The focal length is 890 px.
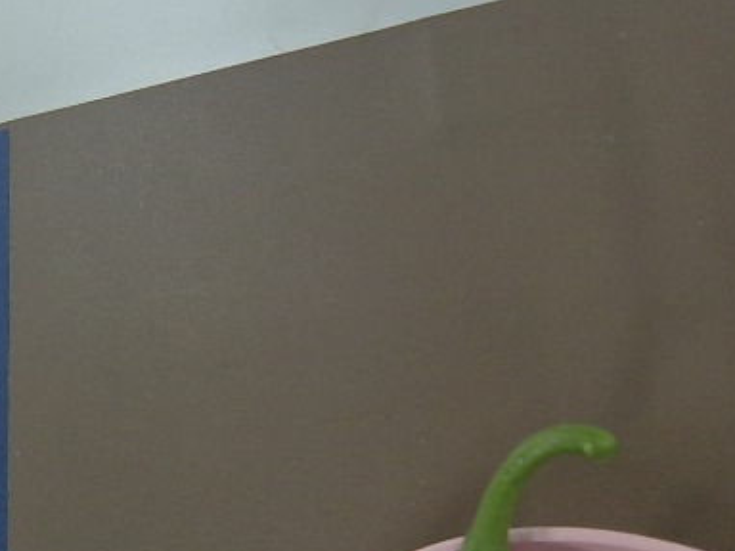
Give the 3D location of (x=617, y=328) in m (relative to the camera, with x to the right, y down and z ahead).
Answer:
(0.065, 0.014, 0.233)

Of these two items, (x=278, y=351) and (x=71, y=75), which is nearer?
(x=278, y=351)

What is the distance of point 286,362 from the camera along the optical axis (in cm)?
27.1

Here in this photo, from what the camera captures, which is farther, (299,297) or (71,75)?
(71,75)

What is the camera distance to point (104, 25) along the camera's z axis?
44.6 centimetres

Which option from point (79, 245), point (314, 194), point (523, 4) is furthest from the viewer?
point (79, 245)

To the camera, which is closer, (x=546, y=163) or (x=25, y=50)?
(x=546, y=163)

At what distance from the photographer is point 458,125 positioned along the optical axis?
258mm

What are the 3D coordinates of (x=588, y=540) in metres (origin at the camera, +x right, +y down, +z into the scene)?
(0.050, 0.060, 0.201)

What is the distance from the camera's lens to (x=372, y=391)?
0.848ft

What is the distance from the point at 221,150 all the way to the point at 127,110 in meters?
0.043

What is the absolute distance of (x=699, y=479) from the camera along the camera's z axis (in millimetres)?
221

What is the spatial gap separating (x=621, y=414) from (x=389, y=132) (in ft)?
0.341

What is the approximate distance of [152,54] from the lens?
16.99 inches

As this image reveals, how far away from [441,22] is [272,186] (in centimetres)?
7.1

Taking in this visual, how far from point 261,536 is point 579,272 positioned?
0.403ft

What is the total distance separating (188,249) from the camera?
0.291 metres

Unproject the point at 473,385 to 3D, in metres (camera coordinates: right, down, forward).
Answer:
(0.029, 0.031, 0.246)

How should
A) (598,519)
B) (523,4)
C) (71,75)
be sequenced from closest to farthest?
1. (598,519)
2. (523,4)
3. (71,75)

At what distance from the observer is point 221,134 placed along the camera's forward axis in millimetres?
290

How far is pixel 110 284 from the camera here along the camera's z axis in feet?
0.991

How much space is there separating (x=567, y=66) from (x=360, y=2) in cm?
16.3
